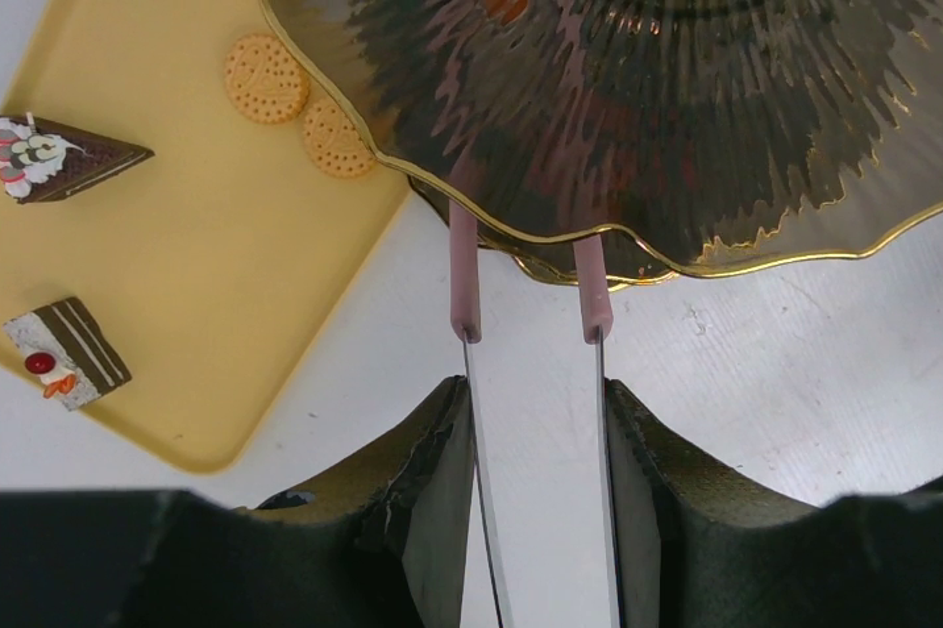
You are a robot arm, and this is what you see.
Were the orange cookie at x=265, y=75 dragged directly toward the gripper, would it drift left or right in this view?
right

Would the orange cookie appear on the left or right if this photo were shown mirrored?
right

